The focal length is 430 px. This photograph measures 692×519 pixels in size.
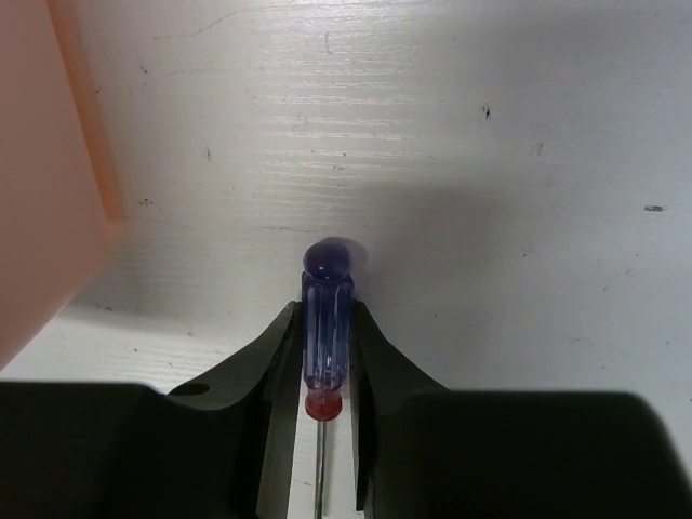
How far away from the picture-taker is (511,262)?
12.6 cm

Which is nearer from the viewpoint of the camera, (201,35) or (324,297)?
(201,35)

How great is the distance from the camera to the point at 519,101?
0.103 meters

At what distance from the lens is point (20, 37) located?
0.105 metres

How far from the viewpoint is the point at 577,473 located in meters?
0.030

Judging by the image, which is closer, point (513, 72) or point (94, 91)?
point (513, 72)

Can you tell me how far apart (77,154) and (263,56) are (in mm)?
67

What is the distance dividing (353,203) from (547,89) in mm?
58

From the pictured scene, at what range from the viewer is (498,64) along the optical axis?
10.0 centimetres

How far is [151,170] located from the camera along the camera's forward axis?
13.4 centimetres

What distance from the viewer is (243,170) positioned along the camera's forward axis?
12.8 cm

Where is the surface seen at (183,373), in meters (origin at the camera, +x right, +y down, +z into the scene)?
(-0.072, 0.048, 0.186)

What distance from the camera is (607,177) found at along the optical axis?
0.108 meters

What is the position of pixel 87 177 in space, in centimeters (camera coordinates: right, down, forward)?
(-8.3, -2.8, 13.3)

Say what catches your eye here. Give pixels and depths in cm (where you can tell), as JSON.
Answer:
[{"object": "blue-handled screwdriver", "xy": [327, 335], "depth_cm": 14.0}, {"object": "box", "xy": [42, 215]}]

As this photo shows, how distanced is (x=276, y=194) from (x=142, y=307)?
82 mm

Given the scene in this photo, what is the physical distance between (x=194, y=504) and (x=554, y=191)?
0.355 feet
